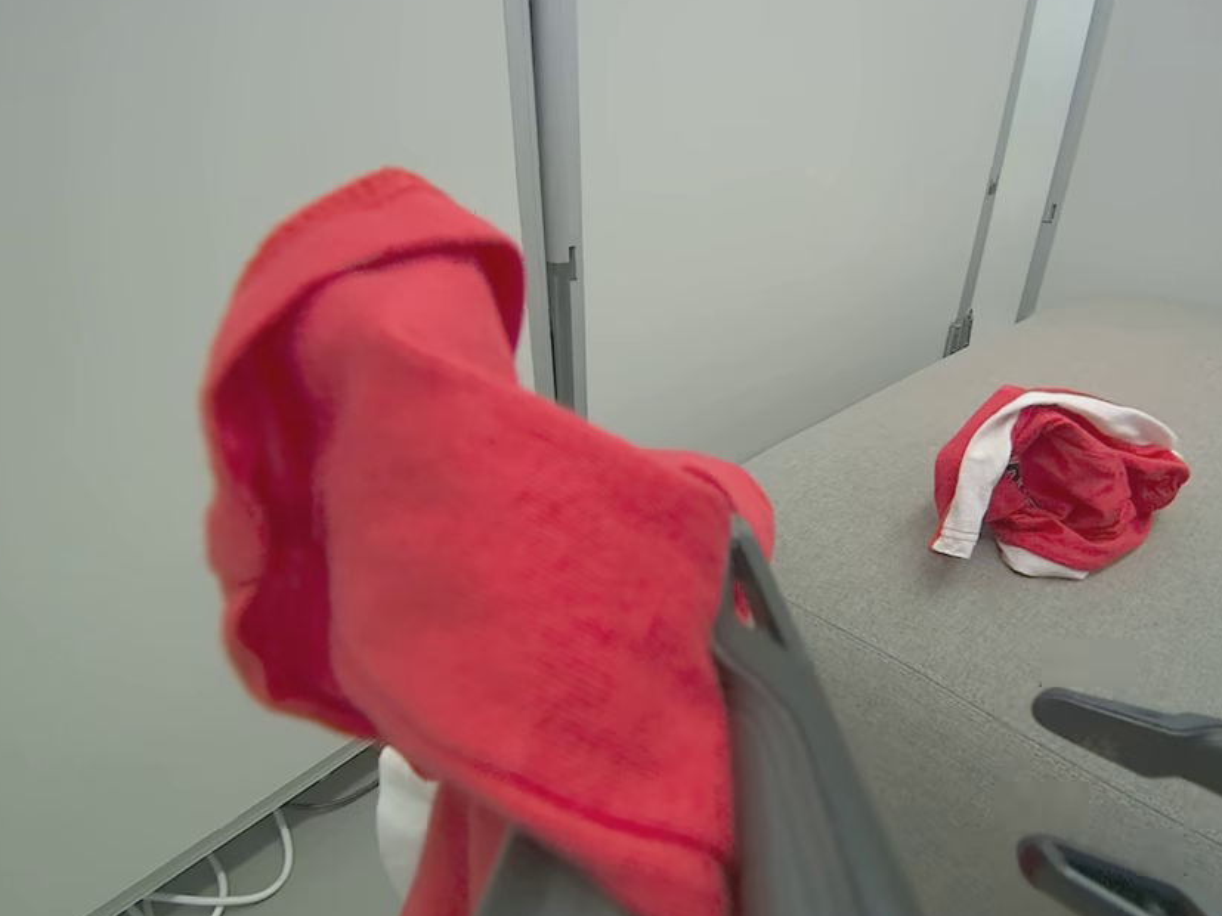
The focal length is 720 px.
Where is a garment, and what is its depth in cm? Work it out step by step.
Pixel: (1061, 467)
Edge pixels: (1034, 575), (1081, 394)
Size in the image = √((1081 − 1034)² + (575 − 394)²) = 187 px
Actual size ≈ 12.5 cm
Depth = focal length × actual size ÷ size in the image = 720 × 12.5 ÷ 187 = 48.1 cm
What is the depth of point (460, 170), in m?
0.59
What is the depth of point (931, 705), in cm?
44.1
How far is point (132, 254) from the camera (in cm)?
43.7
